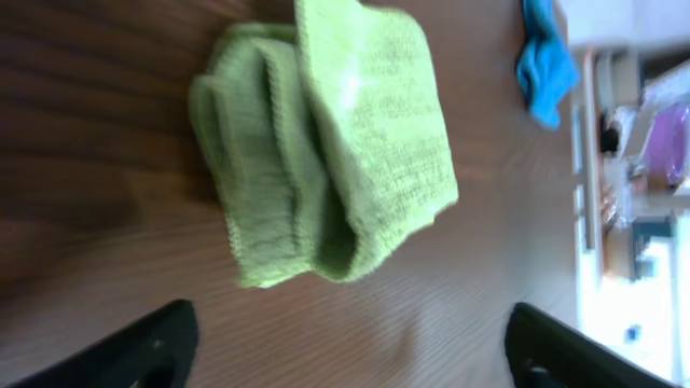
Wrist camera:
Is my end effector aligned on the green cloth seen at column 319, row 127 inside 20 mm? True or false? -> false
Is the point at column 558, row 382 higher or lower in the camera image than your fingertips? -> lower
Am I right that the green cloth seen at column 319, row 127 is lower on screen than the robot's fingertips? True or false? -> false
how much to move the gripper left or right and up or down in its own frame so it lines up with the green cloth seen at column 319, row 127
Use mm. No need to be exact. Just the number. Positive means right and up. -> -9, 39
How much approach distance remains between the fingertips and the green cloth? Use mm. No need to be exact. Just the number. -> 51
